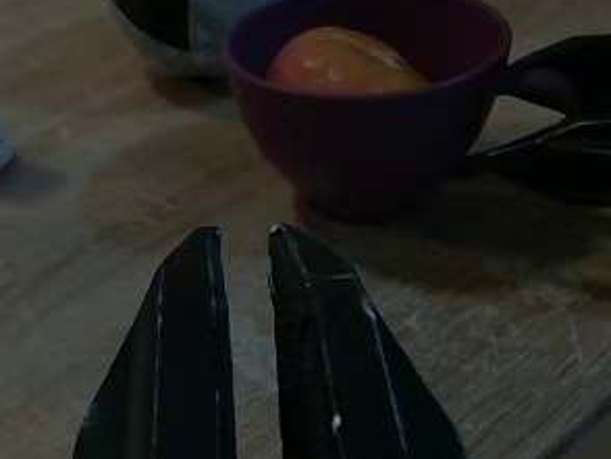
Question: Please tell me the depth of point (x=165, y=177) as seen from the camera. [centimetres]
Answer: Estimated at 35 cm.

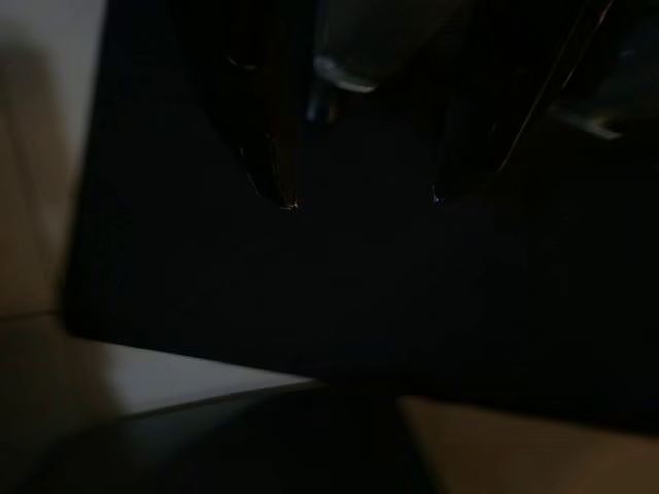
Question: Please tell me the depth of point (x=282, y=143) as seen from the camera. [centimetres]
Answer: Estimated at 8 cm.

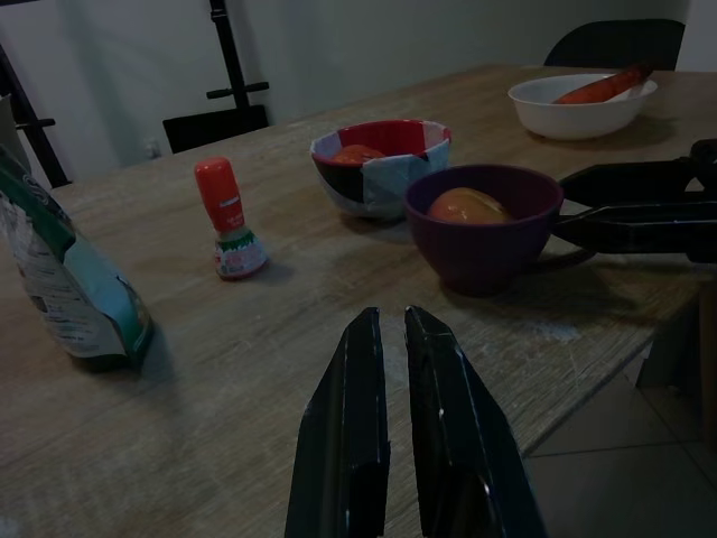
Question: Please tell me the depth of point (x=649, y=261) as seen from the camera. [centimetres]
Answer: Estimated at 32 cm.

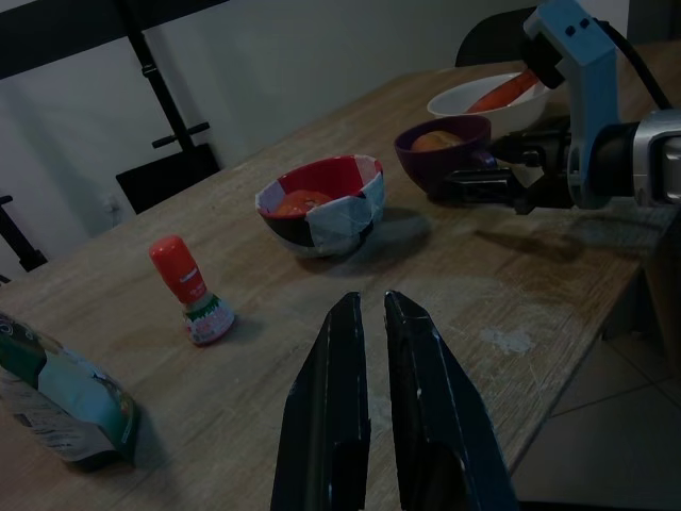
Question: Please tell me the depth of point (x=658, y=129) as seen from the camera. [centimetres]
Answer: Estimated at 26 cm.

